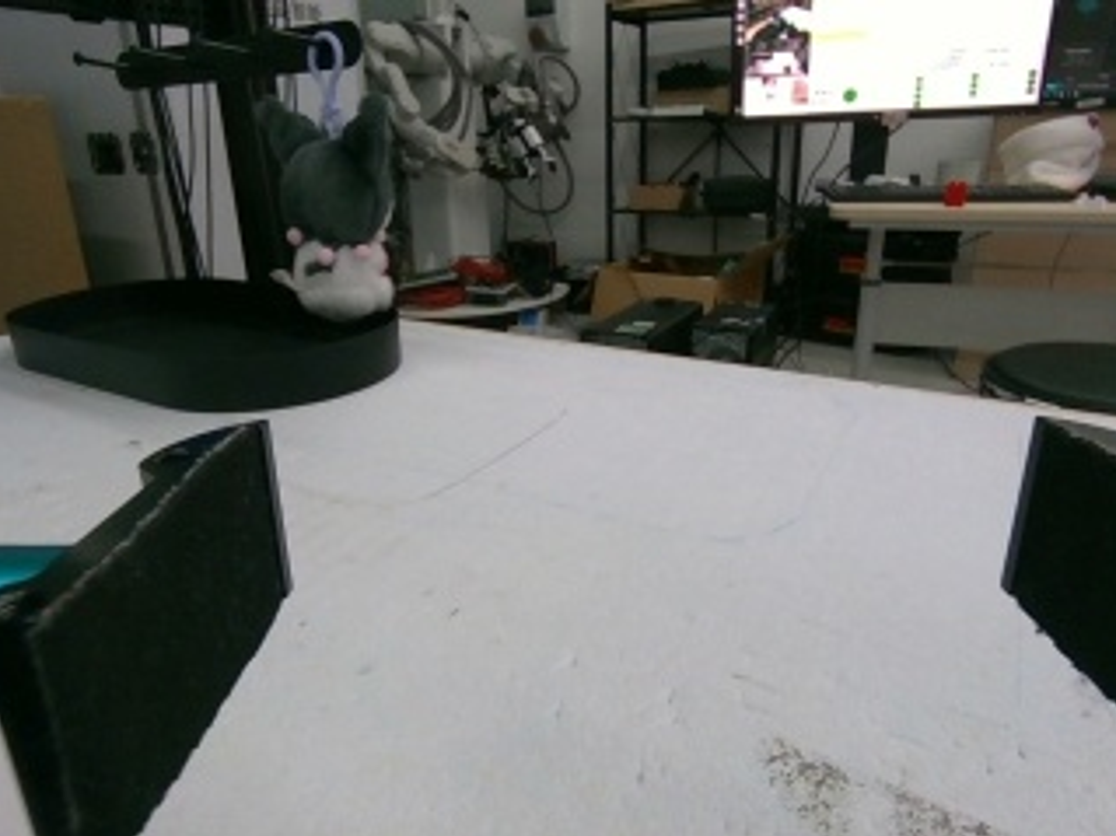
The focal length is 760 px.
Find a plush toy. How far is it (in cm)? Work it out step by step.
Position in the image: (334, 176)
Edges: (280, 211), (391, 205)
Span in the image = √((391 - 280)² + (211 - 205)²) = 111 px
Physical span ≈ 6.9 cm
Depth = focal length × physical span / span in the image = 760 × 6.9 / 111 = 47.2 cm
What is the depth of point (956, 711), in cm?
18.4
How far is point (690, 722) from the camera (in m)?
0.184
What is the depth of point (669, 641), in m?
0.212
